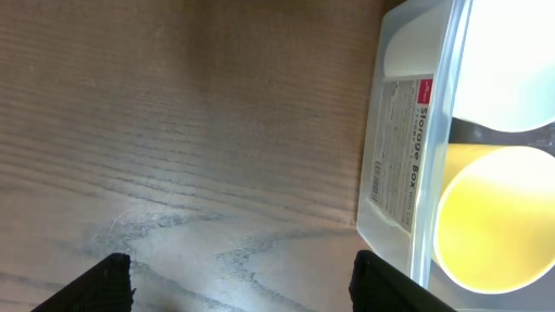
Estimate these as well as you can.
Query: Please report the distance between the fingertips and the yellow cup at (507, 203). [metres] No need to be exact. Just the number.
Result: 0.19
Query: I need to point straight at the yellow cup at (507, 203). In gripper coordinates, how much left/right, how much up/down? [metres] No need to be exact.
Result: right by 0.16; down by 0.05
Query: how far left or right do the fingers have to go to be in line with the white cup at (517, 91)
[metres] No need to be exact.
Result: right by 0.15
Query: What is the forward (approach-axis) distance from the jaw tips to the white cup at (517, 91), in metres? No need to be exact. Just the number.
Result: 0.10
